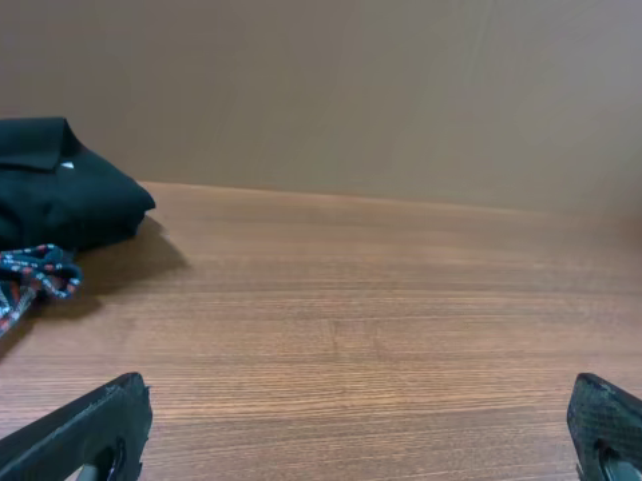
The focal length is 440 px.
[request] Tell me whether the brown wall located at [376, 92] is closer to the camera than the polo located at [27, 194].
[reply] No
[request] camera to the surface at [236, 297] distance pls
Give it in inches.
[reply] Roughly 15.9in.
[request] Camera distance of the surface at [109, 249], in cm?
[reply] Roughly 44.8cm from the viewpoint.
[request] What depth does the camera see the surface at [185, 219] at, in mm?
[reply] Somewhere near 517mm.
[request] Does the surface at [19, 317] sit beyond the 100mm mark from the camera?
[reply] Yes
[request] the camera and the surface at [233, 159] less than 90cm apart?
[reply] Yes
